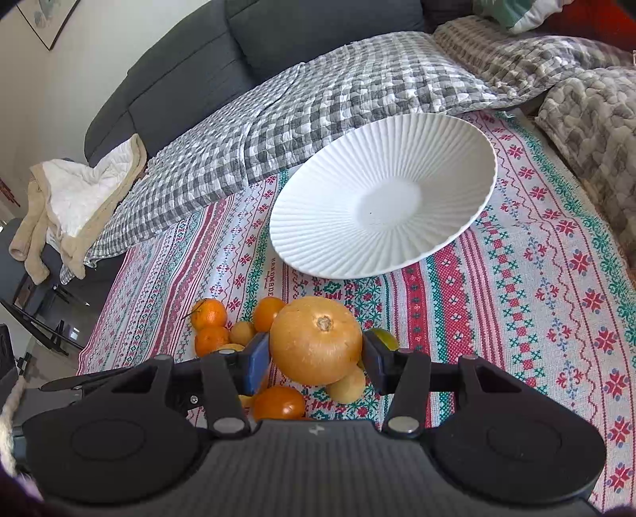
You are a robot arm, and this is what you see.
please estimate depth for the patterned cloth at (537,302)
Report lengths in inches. 5.9 in
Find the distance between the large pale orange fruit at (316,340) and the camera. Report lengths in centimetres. 12.8 cm
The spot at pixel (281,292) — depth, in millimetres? 275 mm
